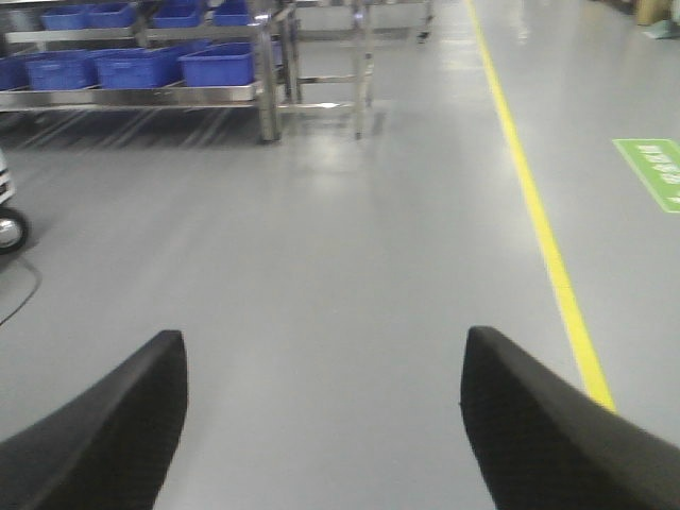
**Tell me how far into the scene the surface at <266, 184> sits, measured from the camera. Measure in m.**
2.55 m

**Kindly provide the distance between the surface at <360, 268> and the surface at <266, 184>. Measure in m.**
0.86 m

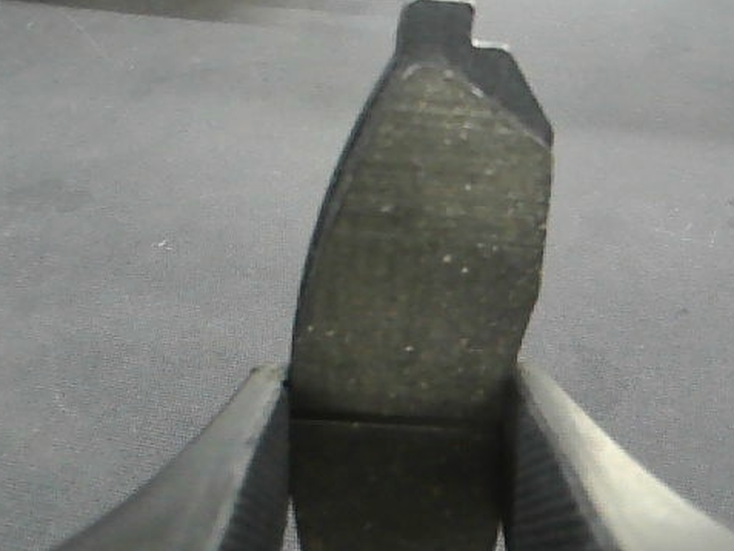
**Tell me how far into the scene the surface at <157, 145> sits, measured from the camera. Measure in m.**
0.68 m

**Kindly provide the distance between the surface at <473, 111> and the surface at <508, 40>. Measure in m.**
0.79 m

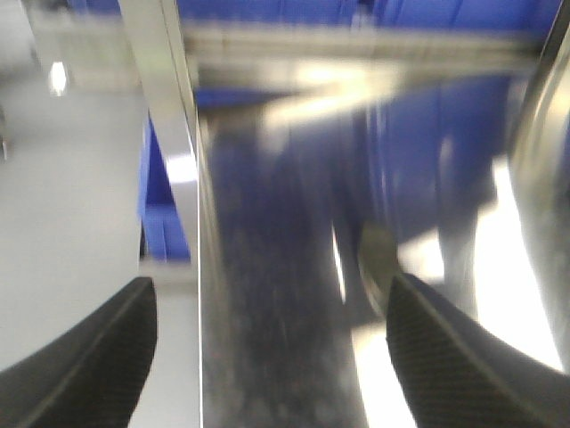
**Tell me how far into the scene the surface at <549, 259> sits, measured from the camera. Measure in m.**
0.40 m

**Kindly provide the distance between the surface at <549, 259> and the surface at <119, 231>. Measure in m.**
1.44 m

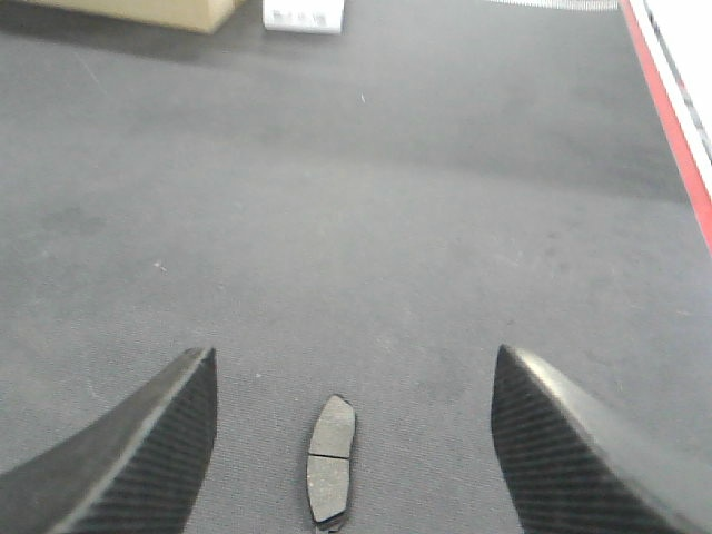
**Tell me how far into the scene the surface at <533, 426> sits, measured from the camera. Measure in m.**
0.10 m

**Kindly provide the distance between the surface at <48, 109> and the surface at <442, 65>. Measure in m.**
0.60 m

